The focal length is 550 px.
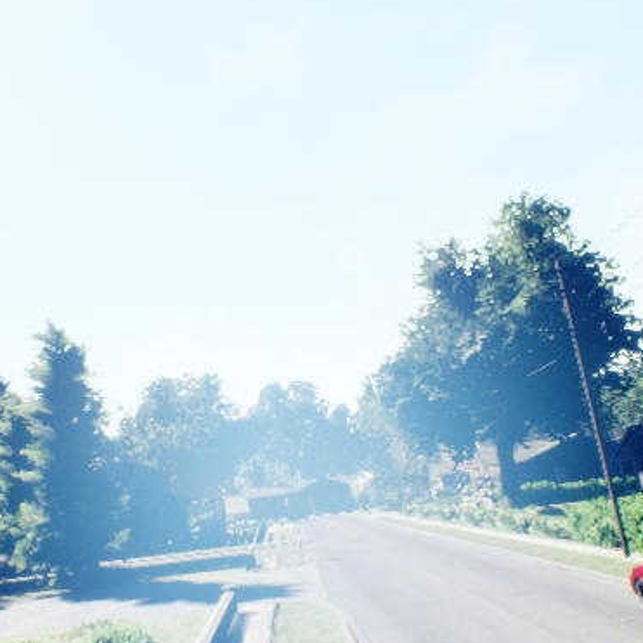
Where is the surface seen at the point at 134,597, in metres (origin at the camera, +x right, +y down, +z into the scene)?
(-8.83, 13.05, 23.96)

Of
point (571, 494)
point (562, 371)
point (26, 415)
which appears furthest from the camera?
point (571, 494)

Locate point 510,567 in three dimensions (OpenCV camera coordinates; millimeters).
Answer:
(7462, 9933, 22027)

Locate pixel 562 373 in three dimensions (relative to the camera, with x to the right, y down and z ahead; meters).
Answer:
(17.09, 4.10, 41.98)

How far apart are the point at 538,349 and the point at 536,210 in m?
9.58

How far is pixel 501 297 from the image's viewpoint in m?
42.3

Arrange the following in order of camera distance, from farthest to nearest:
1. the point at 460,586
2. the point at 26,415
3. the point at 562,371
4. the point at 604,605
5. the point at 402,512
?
the point at 402,512 > the point at 562,371 > the point at 26,415 > the point at 460,586 > the point at 604,605

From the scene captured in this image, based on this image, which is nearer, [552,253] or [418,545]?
[418,545]

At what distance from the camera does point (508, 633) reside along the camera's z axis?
13.0 m

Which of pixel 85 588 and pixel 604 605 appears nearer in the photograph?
pixel 604 605

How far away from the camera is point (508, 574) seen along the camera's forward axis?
20556 millimetres

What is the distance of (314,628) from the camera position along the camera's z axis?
14.7 m

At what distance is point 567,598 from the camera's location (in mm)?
15916

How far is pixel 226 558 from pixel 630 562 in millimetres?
20979

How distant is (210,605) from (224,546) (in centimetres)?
2779

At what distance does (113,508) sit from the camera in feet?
103

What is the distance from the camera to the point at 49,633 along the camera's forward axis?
57.9ft

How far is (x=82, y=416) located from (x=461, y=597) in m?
24.8

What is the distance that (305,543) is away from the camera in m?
41.9

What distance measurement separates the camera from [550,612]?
1454 centimetres

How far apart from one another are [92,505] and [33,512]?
10.7ft

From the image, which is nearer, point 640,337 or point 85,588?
point 85,588

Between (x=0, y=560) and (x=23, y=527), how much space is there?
1580cm
